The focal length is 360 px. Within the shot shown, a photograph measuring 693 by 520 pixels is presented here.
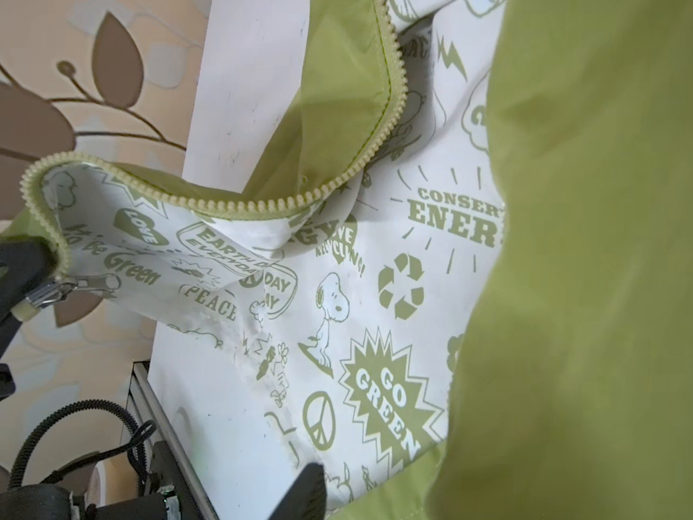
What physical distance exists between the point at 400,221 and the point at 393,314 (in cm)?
4.4

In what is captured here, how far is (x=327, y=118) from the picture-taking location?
7.90 inches

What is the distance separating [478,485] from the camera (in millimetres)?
115

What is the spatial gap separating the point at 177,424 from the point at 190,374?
0.198 ft

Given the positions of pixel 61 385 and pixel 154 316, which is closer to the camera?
pixel 154 316

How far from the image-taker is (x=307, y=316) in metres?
0.240

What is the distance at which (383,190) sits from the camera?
190mm

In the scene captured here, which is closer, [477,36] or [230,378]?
[477,36]

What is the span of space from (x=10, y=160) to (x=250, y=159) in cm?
35.6

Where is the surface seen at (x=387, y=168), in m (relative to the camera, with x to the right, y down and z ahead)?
(0.023, -0.044, 0.186)

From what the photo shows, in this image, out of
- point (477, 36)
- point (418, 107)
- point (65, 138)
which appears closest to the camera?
point (477, 36)

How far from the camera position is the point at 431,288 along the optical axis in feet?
0.534

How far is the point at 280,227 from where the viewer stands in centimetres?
18.0

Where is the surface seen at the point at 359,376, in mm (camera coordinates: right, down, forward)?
(9, 58, 193)

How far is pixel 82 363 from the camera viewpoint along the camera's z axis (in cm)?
59.2

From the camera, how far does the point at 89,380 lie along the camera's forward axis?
600mm

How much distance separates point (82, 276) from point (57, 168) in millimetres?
81

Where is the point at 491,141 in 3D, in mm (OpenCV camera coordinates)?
(53, -40, 126)

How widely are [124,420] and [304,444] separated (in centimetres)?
34.4

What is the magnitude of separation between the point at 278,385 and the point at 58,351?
1.541 feet

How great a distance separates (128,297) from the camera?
270 mm

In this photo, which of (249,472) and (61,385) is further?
(61,385)

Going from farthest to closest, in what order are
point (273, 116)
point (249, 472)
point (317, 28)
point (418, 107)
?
1. point (273, 116)
2. point (249, 472)
3. point (317, 28)
4. point (418, 107)
